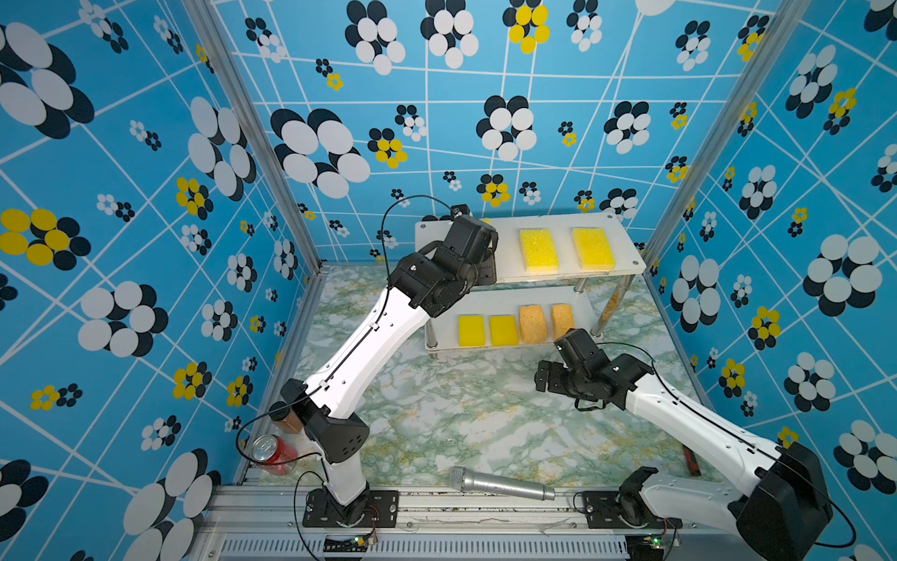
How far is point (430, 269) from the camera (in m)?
0.472
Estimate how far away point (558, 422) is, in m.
0.878
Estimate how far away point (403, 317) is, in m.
0.452
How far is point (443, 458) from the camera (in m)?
0.826
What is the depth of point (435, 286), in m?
0.455
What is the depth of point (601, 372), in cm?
57.8
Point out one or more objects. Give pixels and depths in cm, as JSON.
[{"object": "yellow sponge", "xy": [470, 328], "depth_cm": 97.2}]
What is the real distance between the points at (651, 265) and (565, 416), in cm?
68.6
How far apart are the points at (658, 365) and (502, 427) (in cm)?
48.6
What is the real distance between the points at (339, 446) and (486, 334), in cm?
56.8
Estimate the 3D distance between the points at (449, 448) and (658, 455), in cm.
50.1
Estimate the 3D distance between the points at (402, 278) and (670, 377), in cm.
85.8
